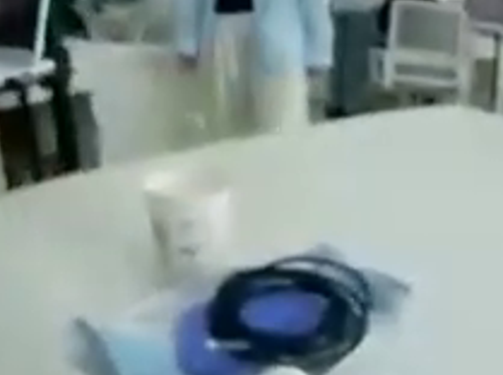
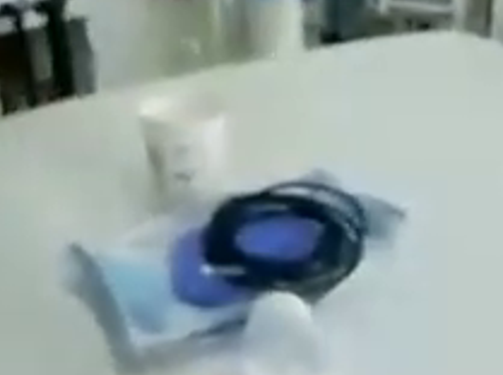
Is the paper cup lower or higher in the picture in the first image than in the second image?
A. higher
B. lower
B.
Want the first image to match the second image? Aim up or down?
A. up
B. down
B.
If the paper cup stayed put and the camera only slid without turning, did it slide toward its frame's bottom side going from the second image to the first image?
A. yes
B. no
B.
